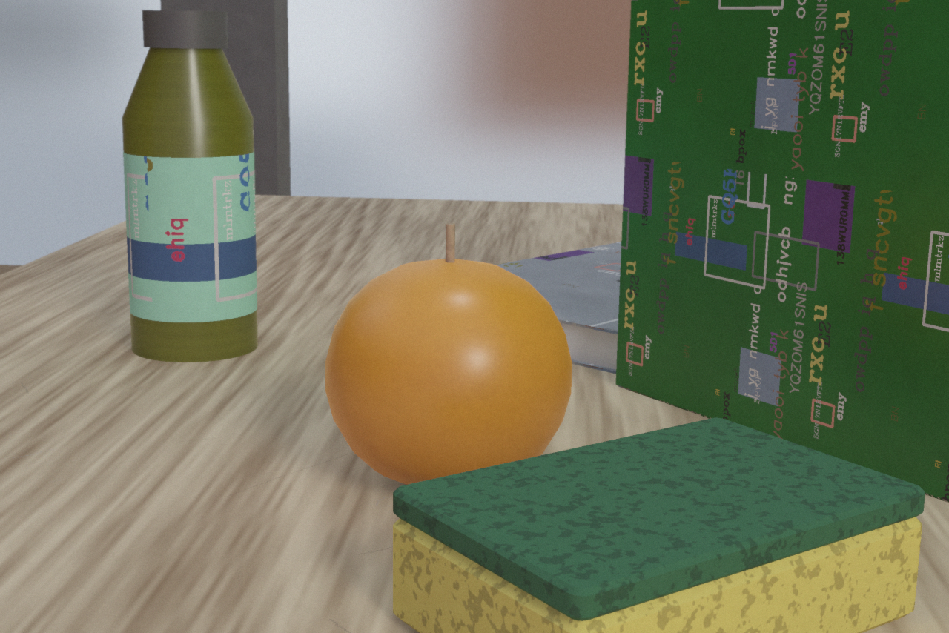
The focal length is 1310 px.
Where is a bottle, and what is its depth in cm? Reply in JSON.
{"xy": [190, 196], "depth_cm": 46.6}
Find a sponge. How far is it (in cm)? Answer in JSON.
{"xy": [659, 540], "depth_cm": 24.3}
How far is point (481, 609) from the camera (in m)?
0.245
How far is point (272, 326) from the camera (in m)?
0.537
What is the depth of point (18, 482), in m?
0.353
